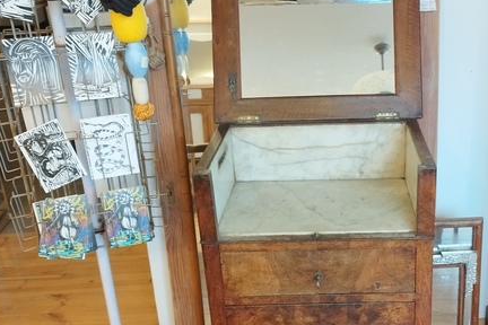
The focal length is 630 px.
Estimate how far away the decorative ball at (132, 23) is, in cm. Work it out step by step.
Endpoints: (135, 7), (144, 40)
Physical size ≈ 8.1 cm
Apparent size = √((144 - 135)² + (40 - 7)²) = 34 px
Depth = focal length × physical size / apparent size = 630 × 8.1 / 34 = 150.1 cm
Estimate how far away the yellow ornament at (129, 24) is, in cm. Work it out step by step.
Endpoints: (135, 7), (144, 40)
Physical size ≈ 8.0 cm
Apparent size = √((144 - 135)² + (40 - 7)²) = 34 px
Depth = focal length × physical size / apparent size = 630 × 8.0 / 34 = 148.2 cm
